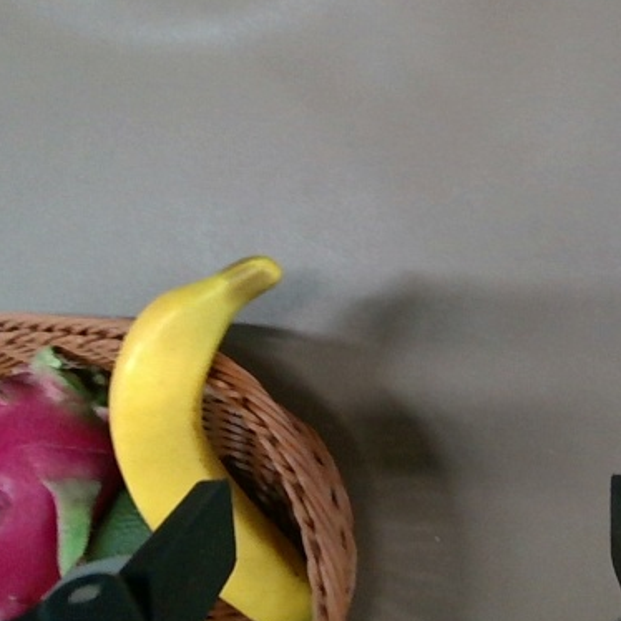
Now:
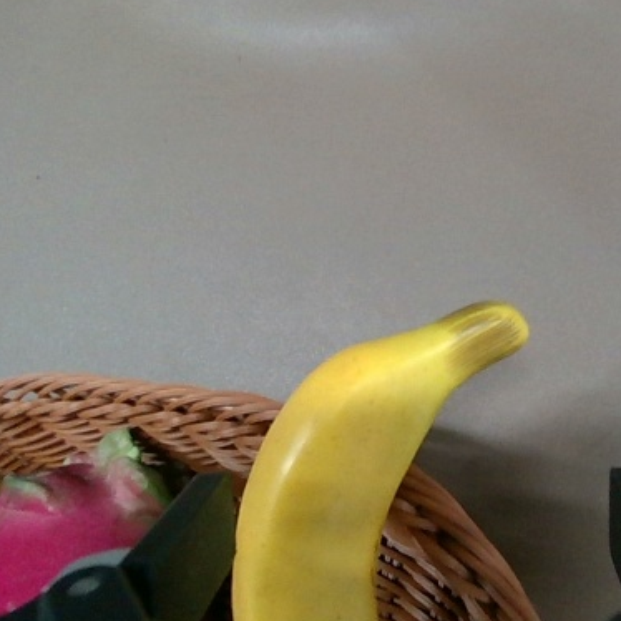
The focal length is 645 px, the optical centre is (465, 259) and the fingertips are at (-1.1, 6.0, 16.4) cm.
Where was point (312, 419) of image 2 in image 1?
[141, 340]
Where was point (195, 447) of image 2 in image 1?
[99, 355]
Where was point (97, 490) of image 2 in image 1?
[33, 389]
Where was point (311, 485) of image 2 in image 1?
[144, 380]
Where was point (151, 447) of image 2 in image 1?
[71, 357]
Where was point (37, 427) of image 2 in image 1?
out of view
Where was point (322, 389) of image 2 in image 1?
[144, 322]
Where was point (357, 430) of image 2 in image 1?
[169, 346]
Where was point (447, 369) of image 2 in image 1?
[225, 302]
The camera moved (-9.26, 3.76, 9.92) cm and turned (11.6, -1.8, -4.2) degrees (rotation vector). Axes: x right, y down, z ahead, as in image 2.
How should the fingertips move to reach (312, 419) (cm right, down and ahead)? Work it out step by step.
Match in image 1: (141, 340)
Lens distortion: small
Without the rotation = (141, 340) rotated by (-11.6, 1.8, 4.2) degrees = (143, 451)
Shift in x = 143 - 312 = -169 px
Pixels from centre = 143 - 465 = -322 px
Depth = (focal length * move right - pixels from centre * move ahead) / shift = (645 * (-9.26) - (-322) * 9.92) / (-169) = (-5972.7 - (-3194.24)) / (-169) = -2778.46 / (-169) = 16.4 cm
Right of the camera = (x - centre x) * depth / focal length = (312 - 465) * 16.4 / 645 = -3.9 cm
Down from the camera = (y - centre y) * depth / focal length = (419 - 259) * 16.4 / 645 = 4.1 cm
From the fingertips = (right, down, depth) - fingertips = (-3.9, 4.1, 16.4) - (-1.1, 6.0, 16.4) = (-2.8, -1.9, 0.0) cm
If I closed now, would that point be between the fingertips? no
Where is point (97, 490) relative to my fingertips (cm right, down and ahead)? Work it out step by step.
Match in image 1: (33, 389)
Lens distortion: small
Without the rotation = (33, 389) rotated by (-11.6, 1.8, 4.2) degrees = (24, 495)
Shift in x = 24 - 97 = -73 px
Pixels from centre = 24 - 465 = -441 px
Depth = (focal length * move right - pixels from centre * move ahead) / shift = (645 * (-9.26) - (-441) * 9.92) / (-73) = (-5972.7 - (-4374.72)) / (-73) = -1597.98 / (-73) = 21.9 cm
Right of the camera: about -12.7 cm
Down from the camera: about 7.9 cm
From the fingertips = (right, down, depth) - fingertips = (-12.7, 7.9, 21.9) - (-1.1, 6.0, 16.4) = (-11.6, 1.9, 5.5) cm
If I closed now, would that point be between the fingertips? no
